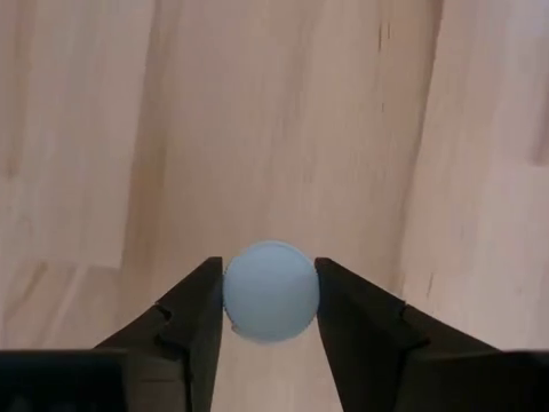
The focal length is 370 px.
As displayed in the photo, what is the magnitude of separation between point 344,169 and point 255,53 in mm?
67

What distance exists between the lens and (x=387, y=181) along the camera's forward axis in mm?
187

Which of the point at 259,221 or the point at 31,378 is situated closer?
the point at 31,378

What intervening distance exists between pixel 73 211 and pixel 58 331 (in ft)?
0.17

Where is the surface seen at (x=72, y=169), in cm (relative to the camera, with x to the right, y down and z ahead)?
(-8.3, -1.5, 14.5)

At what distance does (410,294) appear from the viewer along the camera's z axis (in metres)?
0.20

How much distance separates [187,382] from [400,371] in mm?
35

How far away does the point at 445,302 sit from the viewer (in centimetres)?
20.2

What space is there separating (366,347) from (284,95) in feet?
0.40

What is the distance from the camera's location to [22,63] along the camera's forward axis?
0.450 ft

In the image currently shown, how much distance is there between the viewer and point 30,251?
143 millimetres

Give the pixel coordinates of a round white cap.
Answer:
[270,291]

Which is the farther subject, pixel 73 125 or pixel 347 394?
pixel 73 125

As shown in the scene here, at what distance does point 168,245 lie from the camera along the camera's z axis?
15.9 cm

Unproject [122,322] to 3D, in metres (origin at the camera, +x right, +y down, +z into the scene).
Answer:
(-0.066, 0.051, 0.156)

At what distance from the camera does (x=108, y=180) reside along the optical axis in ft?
0.49

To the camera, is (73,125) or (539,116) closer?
(73,125)

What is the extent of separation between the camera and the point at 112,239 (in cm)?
15.2
